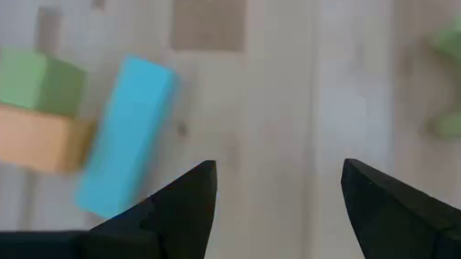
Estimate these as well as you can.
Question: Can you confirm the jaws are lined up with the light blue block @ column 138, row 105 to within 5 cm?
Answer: No.

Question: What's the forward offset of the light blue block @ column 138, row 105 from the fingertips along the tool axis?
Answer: About 6.3 cm.

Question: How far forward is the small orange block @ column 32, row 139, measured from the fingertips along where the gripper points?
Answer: About 4.4 cm.

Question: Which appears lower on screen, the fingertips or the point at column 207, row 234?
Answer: The point at column 207, row 234.

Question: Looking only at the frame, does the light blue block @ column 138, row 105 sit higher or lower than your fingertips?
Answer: Higher.

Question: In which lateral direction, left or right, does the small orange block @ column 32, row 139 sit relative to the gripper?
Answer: Left.

